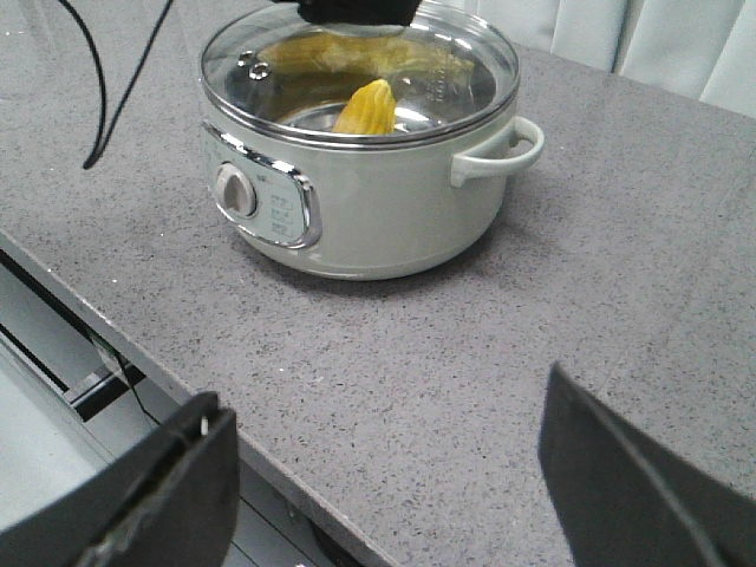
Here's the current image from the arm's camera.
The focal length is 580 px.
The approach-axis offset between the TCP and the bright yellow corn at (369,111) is 403 mm.
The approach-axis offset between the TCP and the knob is 299 mm.
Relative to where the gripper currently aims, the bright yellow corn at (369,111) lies 11 mm to the left and 24 mm up.
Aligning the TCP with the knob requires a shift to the left.
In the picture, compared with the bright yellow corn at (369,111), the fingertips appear lower.
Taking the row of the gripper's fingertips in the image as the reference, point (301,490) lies below it.
